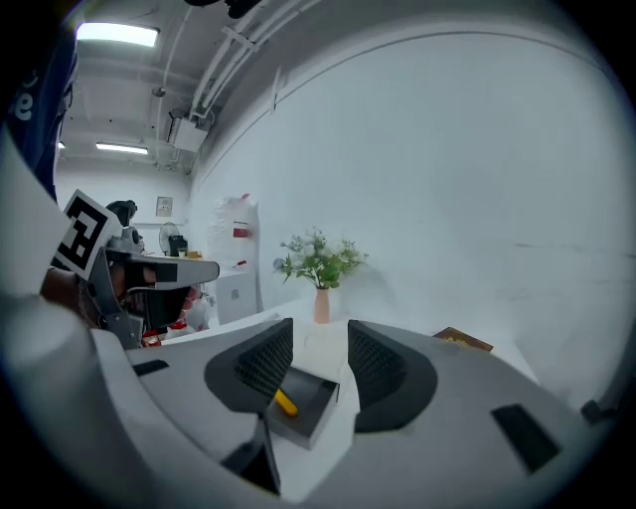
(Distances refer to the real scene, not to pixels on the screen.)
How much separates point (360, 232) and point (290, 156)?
2.075 feet

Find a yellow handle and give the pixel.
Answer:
(284, 403)

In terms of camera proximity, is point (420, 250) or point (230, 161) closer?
point (420, 250)

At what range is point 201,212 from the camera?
222.7 cm

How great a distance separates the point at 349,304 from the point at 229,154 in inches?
79.56

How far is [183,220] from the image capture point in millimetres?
3586

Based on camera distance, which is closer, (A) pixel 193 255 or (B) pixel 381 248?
(B) pixel 381 248

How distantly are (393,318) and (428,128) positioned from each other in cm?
71.9

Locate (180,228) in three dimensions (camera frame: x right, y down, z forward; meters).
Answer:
(-4.202, -0.659, 3.542)

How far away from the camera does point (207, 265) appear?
0.16 metres

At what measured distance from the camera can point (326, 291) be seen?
52.8cm

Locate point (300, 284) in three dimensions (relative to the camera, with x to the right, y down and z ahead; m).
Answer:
(-0.101, 0.183, 0.772)

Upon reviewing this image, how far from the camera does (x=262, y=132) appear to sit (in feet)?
3.32

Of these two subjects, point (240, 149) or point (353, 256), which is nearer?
point (353, 256)

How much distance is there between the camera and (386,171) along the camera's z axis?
1.642 feet

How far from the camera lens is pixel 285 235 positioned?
834mm

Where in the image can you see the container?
[309,413]

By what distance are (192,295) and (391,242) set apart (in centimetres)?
55.4

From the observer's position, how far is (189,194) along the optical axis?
3.38 m
